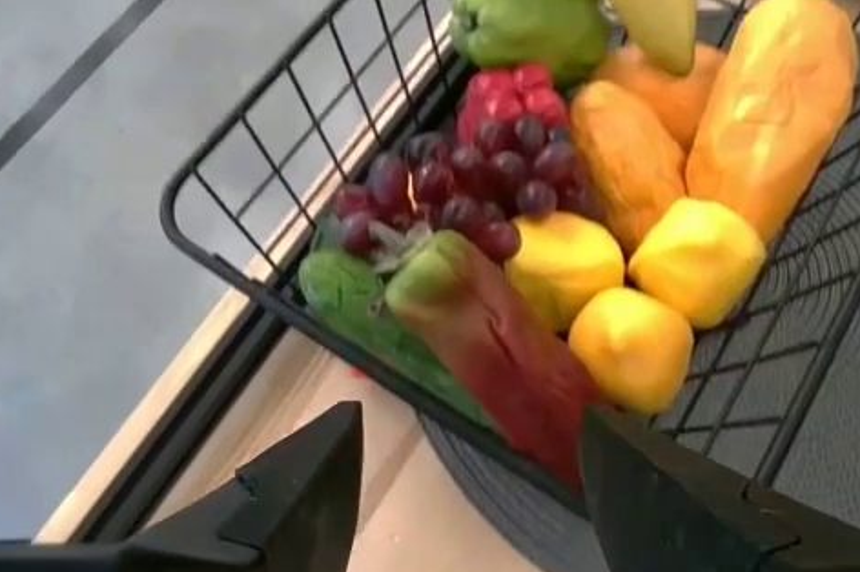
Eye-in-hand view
Input: how far do my fingers have to go to hit the green fruit located at (511, 31), each way
In meters, please.
Output: 0.030 right / 0.094 up / 0.225 forward
